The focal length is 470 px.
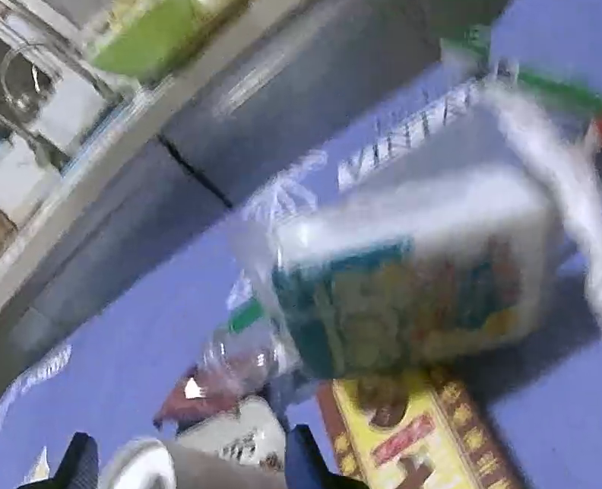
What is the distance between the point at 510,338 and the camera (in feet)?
0.560

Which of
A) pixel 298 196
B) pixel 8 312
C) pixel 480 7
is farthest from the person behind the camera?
pixel 8 312

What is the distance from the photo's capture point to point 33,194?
1.115 metres

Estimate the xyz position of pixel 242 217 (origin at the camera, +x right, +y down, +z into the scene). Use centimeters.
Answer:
(-5.8, -2.7, 46.4)

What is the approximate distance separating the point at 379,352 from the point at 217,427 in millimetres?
146

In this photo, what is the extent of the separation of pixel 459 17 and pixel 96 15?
91.5cm

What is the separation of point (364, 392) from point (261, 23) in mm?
525

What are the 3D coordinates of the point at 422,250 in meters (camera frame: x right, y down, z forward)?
(0.038, 0.001, 0.142)

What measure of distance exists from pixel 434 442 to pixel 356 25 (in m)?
0.584

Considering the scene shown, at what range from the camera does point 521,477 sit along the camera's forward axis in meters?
0.152

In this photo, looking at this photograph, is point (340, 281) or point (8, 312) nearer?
point (340, 281)

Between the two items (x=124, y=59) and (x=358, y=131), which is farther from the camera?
(x=124, y=59)

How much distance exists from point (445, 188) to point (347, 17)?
0.535 m

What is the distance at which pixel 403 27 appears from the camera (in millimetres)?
616

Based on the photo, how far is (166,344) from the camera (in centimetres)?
39.7

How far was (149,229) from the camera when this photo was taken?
2.277 feet

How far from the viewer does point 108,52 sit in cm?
78.4

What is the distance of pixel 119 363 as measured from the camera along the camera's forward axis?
1.439ft

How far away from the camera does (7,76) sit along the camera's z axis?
1001 millimetres

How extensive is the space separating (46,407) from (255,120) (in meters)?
0.483

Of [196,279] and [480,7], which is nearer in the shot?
[196,279]

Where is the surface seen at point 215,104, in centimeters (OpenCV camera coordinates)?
(-11.0, -19.6, 62.4)

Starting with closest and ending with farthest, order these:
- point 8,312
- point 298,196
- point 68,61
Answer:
point 298,196 → point 8,312 → point 68,61
